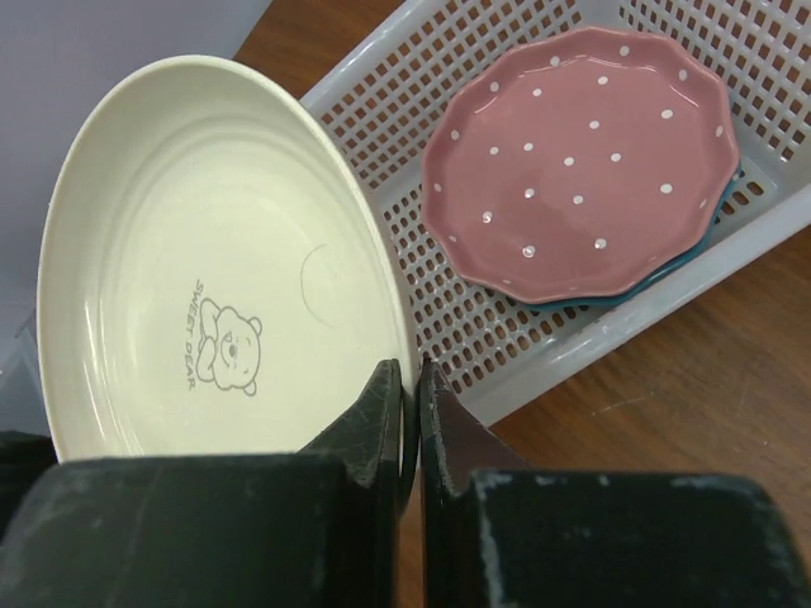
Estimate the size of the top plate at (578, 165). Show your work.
Physical size: about 19.0 cm
Edge pixels: (424, 197), (733, 134)
Size in the image = sqrt((733 - 424)^2 + (197 - 134)^2) = 315 px
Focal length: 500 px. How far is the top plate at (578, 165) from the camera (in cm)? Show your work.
Depth = focal length * physical size / size in the image = 500 * 19.0 / 315 = 30.2 cm
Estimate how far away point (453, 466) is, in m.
0.072
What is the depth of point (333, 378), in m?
0.165
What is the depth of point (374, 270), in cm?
14.8
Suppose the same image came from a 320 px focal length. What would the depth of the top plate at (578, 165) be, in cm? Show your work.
Depth = focal length * physical size / size in the image = 320 * 19.0 / 315 = 19.3 cm
